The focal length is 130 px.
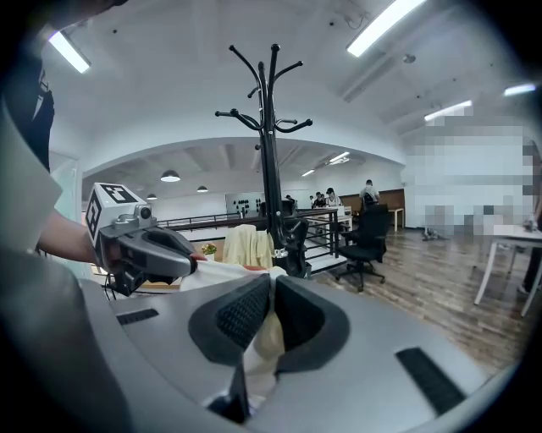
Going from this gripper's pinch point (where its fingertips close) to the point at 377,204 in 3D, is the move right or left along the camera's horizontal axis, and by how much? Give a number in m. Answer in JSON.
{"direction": "right", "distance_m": 1.694}

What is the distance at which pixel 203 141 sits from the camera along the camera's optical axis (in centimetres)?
148.6

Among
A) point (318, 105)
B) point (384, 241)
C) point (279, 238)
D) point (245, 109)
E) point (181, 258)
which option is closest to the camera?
point (181, 258)

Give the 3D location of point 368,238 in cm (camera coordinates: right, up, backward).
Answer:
(138.7, -34.2, -159.5)

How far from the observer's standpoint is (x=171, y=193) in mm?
5281

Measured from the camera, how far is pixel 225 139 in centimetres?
153.9

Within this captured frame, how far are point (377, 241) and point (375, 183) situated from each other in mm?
4071

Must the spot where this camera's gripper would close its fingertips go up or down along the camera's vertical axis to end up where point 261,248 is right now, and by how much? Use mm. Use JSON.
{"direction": "down", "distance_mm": 47}

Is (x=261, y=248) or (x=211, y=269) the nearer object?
(x=211, y=269)

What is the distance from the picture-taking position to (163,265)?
0.111 meters

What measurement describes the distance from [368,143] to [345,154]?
2159 mm

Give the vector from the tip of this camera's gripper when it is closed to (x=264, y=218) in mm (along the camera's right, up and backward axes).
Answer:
(-68, 26, -992)

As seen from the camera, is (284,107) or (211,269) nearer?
(211,269)

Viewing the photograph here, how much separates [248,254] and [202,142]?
6.004 feet

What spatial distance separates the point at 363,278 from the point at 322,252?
957 millimetres

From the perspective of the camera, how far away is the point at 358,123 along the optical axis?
216.4 cm

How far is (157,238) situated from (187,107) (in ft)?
7.371

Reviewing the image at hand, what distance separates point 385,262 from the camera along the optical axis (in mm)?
1736

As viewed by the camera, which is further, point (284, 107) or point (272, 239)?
point (284, 107)

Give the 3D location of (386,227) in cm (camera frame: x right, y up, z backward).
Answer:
(154.2, -17.0, -140.4)

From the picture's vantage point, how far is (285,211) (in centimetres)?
108.8

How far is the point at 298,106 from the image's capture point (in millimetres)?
1785

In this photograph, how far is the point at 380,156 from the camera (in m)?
2.363

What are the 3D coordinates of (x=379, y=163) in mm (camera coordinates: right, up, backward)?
(4044, 1974, -3837)

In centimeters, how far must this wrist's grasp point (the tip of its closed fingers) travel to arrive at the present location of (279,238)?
26.9

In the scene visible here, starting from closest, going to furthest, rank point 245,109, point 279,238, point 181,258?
point 181,258 → point 279,238 → point 245,109

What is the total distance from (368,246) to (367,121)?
9.746 feet
